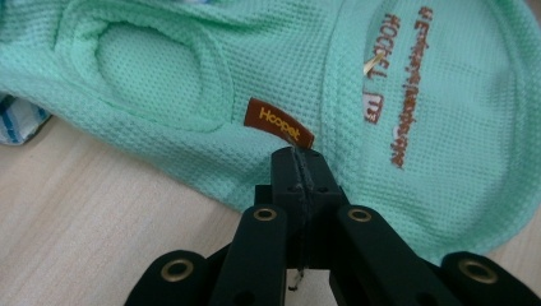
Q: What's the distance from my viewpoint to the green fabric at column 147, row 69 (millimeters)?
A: 106
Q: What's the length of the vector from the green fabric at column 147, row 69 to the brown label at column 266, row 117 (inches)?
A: 2.0
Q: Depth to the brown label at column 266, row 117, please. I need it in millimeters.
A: 100
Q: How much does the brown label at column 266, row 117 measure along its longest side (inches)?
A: 1.0
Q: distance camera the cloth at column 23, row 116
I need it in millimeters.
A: 115
